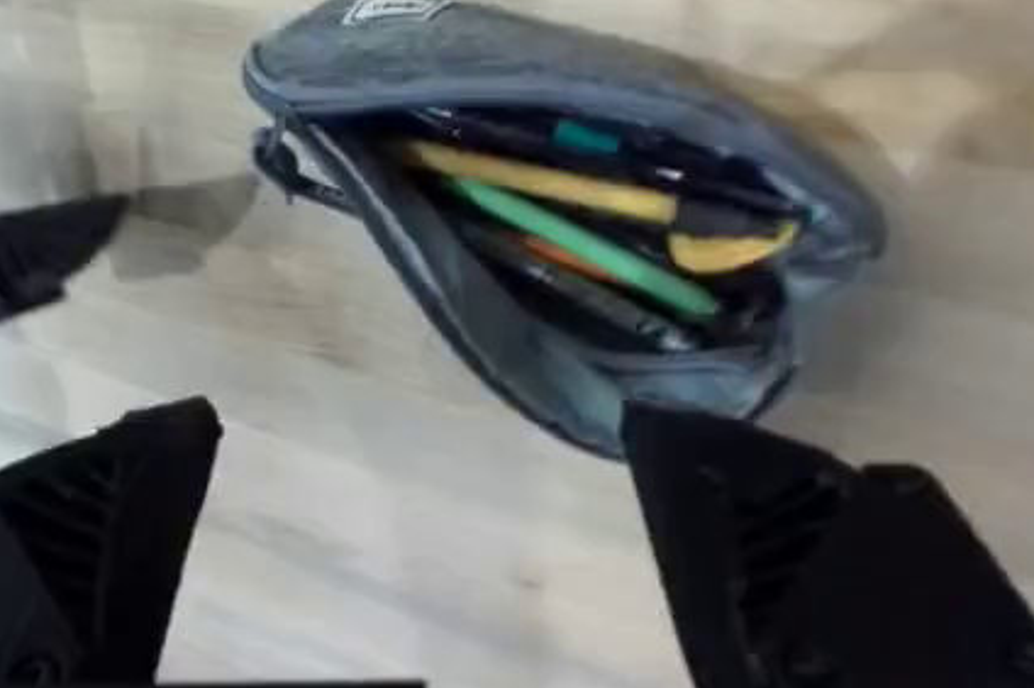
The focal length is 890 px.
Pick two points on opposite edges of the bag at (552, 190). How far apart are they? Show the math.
Real size ≈ 21.7 cm
Endpoints: (306, 14), (794, 363)
Apparent size = √((794 - 306)² + (363 - 14)²) = 600 px
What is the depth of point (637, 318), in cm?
32.3
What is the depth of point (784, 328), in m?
0.302
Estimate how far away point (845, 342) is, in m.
0.324
